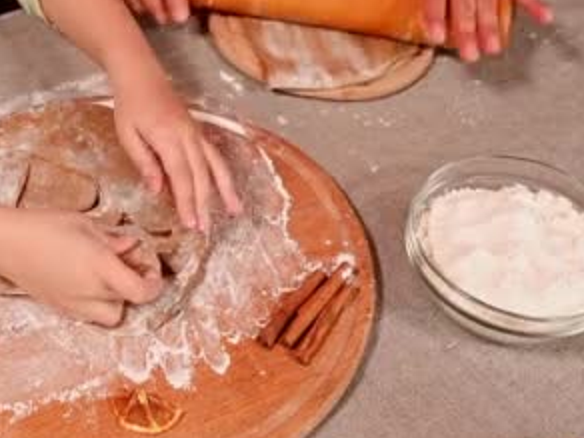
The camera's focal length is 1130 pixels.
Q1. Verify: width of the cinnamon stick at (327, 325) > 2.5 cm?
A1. no

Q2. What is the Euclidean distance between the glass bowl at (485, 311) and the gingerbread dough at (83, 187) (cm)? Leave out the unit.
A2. 27.3

